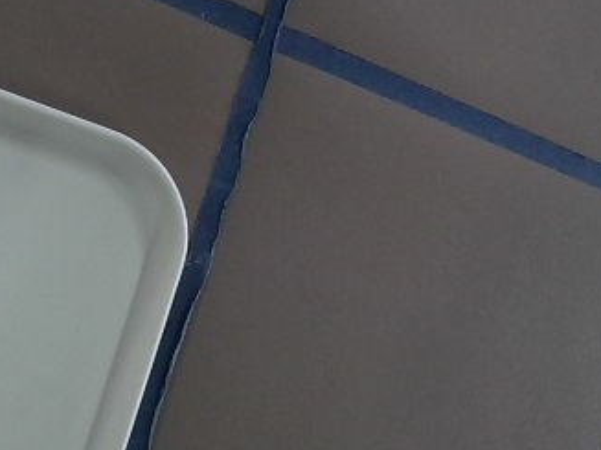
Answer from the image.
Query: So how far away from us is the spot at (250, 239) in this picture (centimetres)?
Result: 30 cm
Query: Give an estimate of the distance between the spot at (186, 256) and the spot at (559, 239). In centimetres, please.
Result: 15 cm
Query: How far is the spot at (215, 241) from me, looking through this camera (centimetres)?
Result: 29 cm
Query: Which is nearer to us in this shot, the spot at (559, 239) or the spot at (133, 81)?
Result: The spot at (133, 81)
